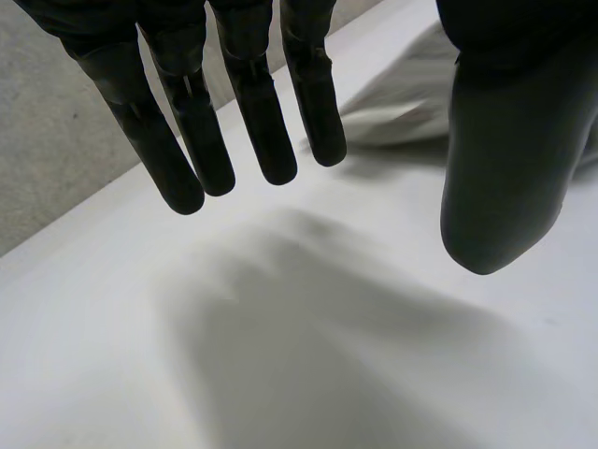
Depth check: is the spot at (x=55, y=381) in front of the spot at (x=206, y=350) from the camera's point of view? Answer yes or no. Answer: no
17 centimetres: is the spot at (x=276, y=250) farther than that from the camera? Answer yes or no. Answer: yes
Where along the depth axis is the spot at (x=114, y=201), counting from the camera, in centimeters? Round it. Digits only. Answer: 49
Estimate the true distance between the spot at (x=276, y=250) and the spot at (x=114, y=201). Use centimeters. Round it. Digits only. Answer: 32
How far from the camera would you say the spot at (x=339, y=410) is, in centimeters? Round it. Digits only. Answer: 17
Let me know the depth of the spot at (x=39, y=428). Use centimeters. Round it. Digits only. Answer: 25
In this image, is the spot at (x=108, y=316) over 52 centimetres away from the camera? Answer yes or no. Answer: no
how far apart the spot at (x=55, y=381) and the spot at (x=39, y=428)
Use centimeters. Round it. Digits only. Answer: 4
